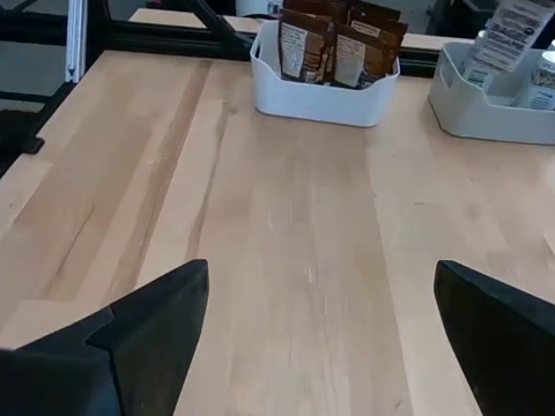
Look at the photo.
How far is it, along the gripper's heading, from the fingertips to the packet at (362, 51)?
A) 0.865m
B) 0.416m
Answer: B
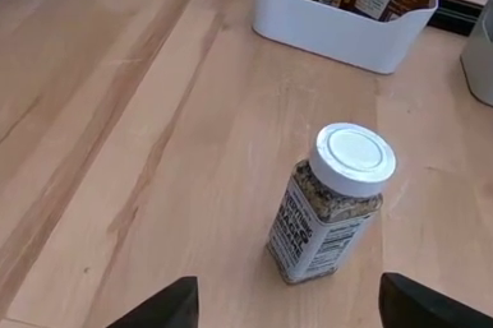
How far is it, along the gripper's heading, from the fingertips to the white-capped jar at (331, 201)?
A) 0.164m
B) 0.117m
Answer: B
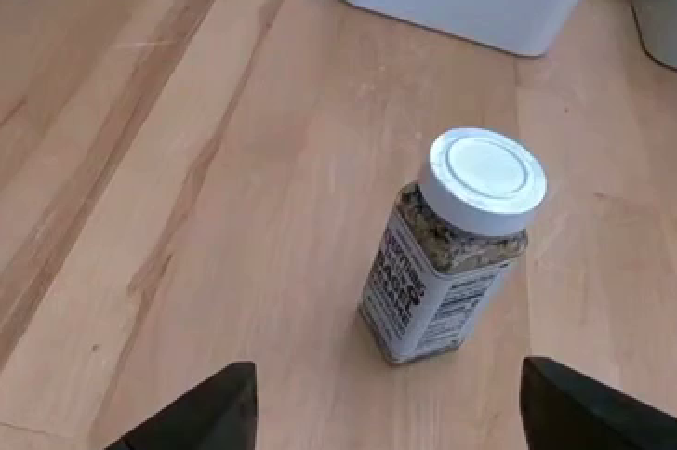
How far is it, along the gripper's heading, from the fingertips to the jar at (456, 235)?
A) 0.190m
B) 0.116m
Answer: B
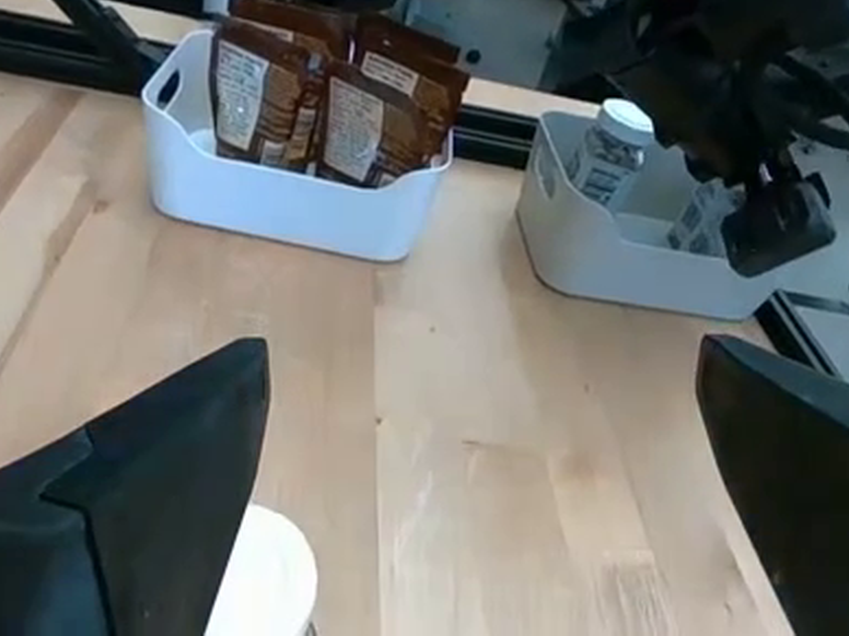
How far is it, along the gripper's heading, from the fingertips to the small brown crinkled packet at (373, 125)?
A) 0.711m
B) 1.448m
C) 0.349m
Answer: C
